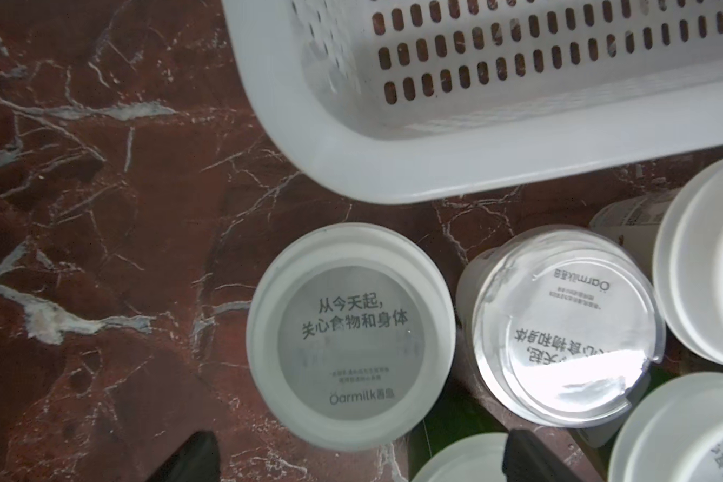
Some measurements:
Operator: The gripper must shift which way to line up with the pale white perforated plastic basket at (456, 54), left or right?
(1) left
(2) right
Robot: 2
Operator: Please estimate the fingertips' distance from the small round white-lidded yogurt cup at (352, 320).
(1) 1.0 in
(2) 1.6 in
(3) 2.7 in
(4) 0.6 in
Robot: 2
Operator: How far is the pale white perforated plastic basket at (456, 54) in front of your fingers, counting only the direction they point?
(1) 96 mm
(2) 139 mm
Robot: 2
